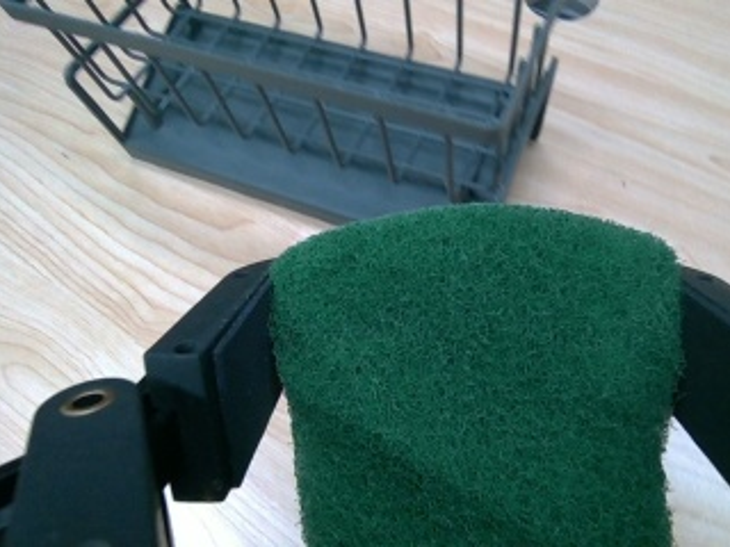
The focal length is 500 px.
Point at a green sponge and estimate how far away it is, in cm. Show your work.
Position in the image: (475, 320)
Edges: (281, 374), (676, 374)
Apparent size = 676 - 281 = 395 px
Real size ~ 6.6 cm
Distance from the camera = focal length * real size / apparent size = 500 * 6.6 / 395 = 8.4 cm
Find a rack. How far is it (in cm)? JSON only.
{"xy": [242, 96], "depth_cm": 27.5}
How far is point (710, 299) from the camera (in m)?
0.080
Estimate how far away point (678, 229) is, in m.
0.257
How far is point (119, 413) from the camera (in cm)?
6.1
